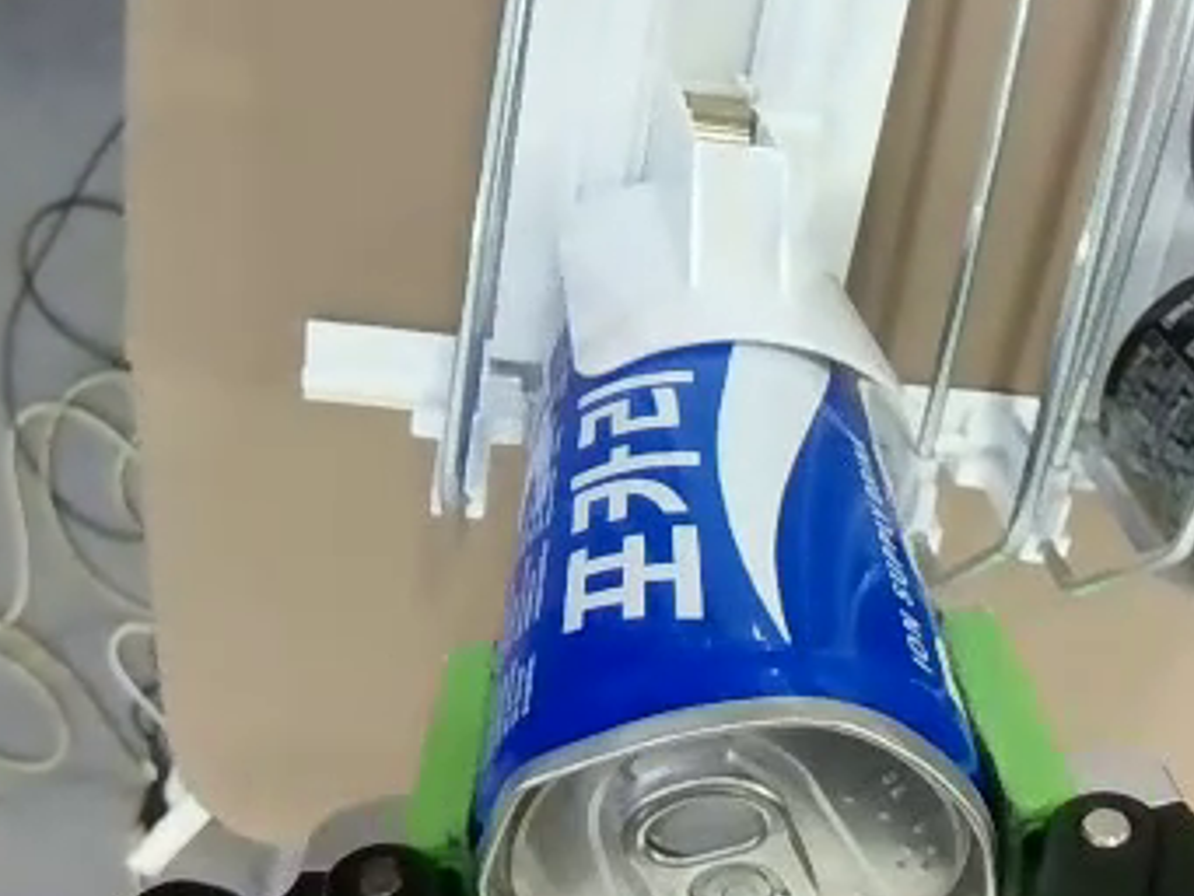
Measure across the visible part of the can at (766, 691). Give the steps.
Actual size ~ 4.5 cm
Opposite edges: (495, 691), (954, 691)
Apparent size = 954 - 495 = 459 px
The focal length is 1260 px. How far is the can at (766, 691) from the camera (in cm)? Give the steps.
Depth = focal length * actual size / apparent size = 1260 * 4.5 / 459 = 12.4 cm
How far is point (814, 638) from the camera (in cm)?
11.5
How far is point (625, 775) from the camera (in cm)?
11.5
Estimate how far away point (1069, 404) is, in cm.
24.9
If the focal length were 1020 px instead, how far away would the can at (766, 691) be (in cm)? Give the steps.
Depth = focal length * actual size / apparent size = 1020 * 4.5 / 459 = 10.0 cm
